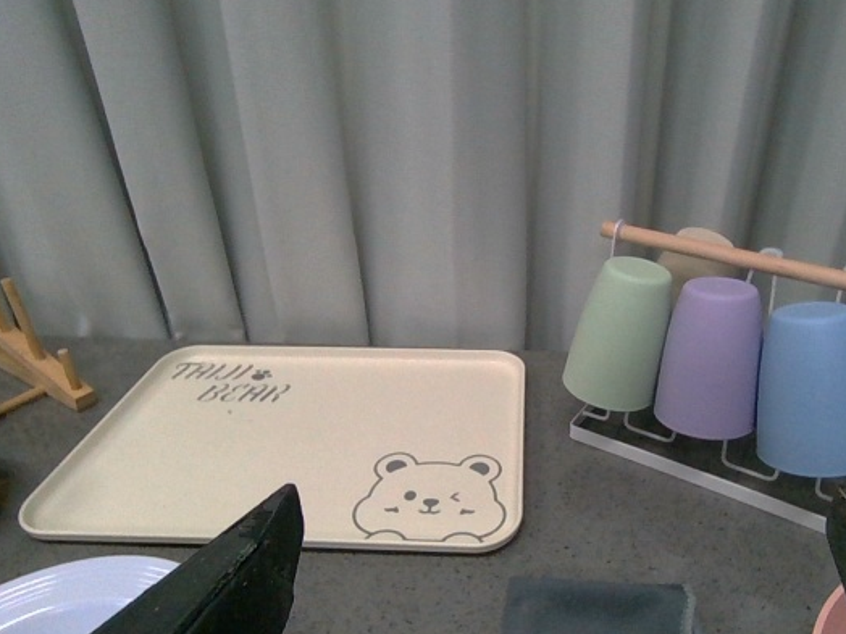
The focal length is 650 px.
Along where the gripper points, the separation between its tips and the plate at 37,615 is eighteen centimetres.
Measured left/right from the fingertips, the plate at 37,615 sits twenty-nine centimetres to the left.
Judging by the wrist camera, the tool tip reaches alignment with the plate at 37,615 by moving down.
